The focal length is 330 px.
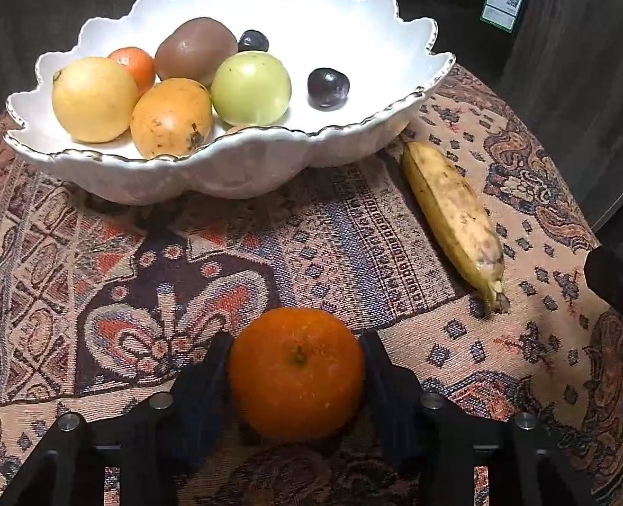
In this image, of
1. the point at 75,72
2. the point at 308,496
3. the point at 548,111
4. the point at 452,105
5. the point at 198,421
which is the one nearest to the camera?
the point at 198,421

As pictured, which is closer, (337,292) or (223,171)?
(223,171)

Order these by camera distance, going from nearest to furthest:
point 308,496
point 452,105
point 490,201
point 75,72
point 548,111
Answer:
point 308,496
point 75,72
point 490,201
point 452,105
point 548,111

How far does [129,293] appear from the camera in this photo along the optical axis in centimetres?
13.6

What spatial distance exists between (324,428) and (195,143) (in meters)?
0.15

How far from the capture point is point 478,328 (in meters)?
0.14

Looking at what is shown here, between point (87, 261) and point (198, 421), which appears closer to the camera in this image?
point (198, 421)

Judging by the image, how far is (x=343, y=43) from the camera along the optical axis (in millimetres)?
229

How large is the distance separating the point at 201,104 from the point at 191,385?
0.475ft

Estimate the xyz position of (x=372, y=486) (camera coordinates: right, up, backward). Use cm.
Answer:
(2.5, -8.8, -9.9)

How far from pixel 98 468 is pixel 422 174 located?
0.18 meters

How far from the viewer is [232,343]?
0.366 ft

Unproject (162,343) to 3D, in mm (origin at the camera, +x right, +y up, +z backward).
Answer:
(-63, -39, -125)

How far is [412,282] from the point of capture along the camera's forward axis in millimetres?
147

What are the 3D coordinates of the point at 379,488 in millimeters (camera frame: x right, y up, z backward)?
(27, -89, -99)

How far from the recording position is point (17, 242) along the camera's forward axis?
0.14 metres

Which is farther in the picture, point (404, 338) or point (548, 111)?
point (548, 111)

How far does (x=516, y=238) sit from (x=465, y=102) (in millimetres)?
141

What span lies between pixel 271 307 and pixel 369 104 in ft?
0.46

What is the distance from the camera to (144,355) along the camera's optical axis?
0.398ft

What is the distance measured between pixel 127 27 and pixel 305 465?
0.34m

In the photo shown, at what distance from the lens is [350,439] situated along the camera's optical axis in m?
0.11

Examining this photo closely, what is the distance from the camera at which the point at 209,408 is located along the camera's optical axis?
0.257 feet
